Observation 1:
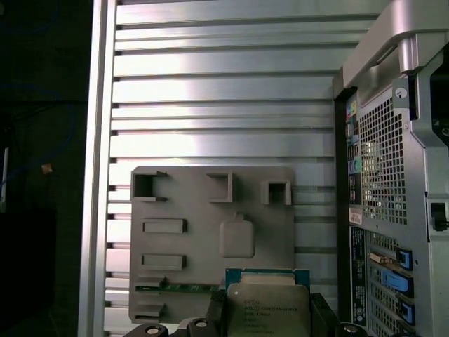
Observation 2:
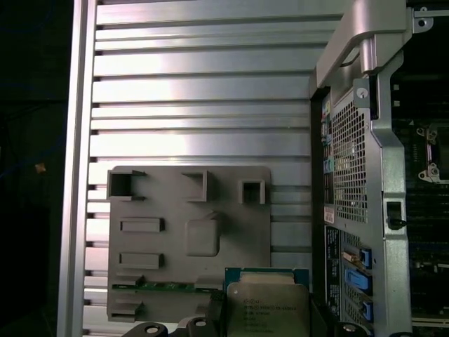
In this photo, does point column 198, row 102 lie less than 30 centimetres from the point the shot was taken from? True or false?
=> False.
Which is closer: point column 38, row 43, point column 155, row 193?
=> Point column 155, row 193 is the nearer one.
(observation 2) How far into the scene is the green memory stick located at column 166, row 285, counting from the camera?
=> It's roughly 35.3 centimetres from the lens.
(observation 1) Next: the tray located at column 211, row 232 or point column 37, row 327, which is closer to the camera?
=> I'd say the tray located at column 211, row 232.
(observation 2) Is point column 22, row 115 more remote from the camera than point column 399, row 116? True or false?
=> True.
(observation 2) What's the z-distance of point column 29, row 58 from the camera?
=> 132.4 centimetres.
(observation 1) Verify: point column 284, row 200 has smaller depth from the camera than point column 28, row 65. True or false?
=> True.
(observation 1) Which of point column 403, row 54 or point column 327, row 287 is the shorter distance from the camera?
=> That would be point column 403, row 54.
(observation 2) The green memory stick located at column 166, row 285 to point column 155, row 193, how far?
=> Around 11.9 centimetres, point to point.
